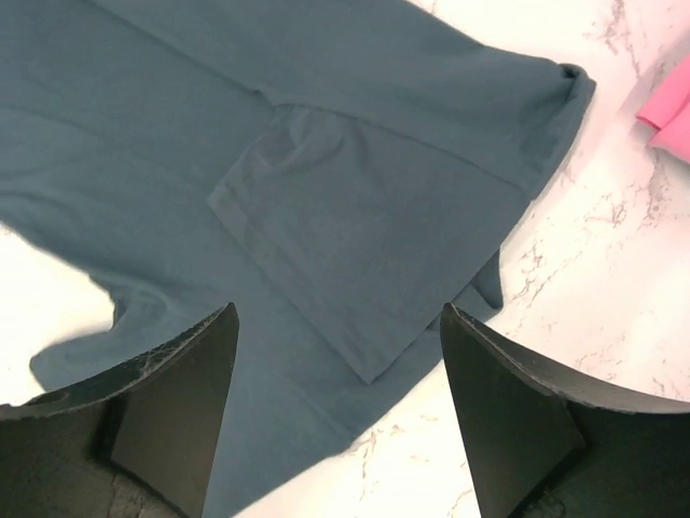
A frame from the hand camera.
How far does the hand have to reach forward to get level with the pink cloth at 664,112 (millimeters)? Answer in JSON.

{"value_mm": 198}

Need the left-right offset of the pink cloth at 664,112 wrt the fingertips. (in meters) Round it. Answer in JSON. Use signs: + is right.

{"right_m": 0.24}

